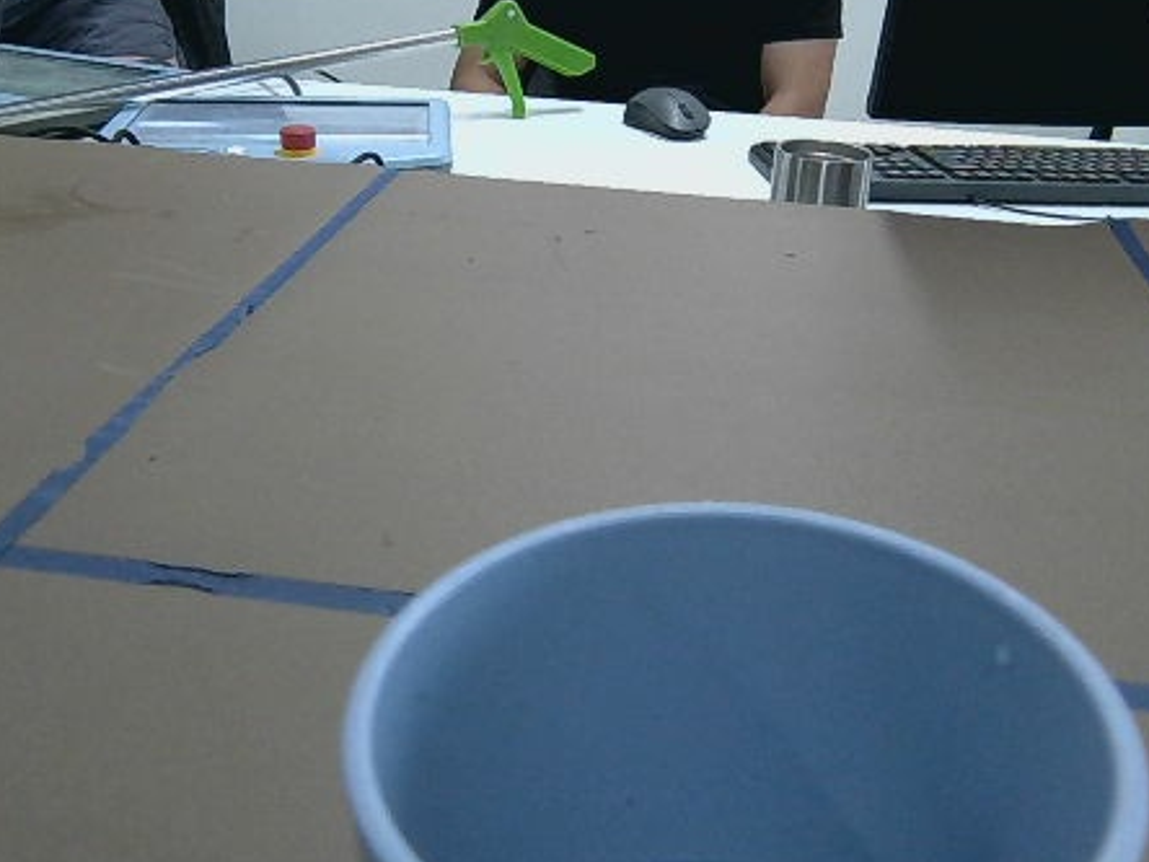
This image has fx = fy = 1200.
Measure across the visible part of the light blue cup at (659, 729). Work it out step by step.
Physical size ≈ 8.4 cm
Edge pixels: (345, 729), (1134, 729)
Size in pixels = 1134 - 345 = 789 px
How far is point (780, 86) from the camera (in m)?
1.524
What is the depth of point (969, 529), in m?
0.357
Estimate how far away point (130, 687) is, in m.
0.274
